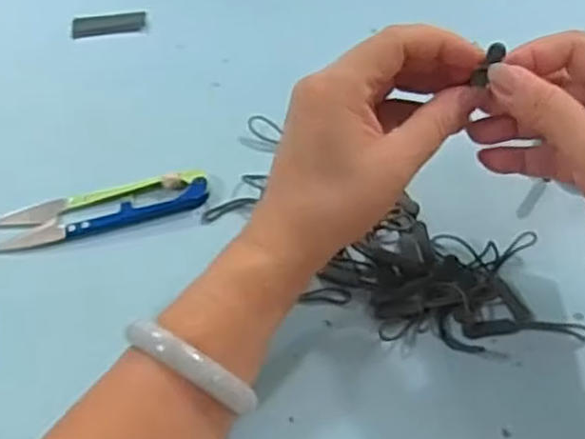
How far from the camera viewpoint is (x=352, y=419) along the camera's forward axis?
0.361 m

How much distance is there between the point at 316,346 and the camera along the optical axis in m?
0.382

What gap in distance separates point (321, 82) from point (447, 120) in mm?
63

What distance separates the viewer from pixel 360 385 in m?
0.369

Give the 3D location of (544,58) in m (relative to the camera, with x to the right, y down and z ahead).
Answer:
(0.121, -0.077, 0.333)

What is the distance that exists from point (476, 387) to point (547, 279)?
71 mm

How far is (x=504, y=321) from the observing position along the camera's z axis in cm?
38.1

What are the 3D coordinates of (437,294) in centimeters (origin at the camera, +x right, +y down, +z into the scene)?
(7.6, 3.8, 38.4)

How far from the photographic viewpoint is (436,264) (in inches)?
15.36

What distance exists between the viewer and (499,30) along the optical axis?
49.1cm

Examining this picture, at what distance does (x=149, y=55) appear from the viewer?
48.9 centimetres

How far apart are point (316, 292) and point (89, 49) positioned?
23.5 centimetres

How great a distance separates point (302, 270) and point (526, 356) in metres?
0.128

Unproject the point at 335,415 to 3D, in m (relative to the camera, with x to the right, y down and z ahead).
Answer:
(0.022, 0.090, 0.362)

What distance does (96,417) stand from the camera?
1.026 ft

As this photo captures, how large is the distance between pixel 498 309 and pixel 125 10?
32.2cm

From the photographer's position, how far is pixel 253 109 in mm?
458
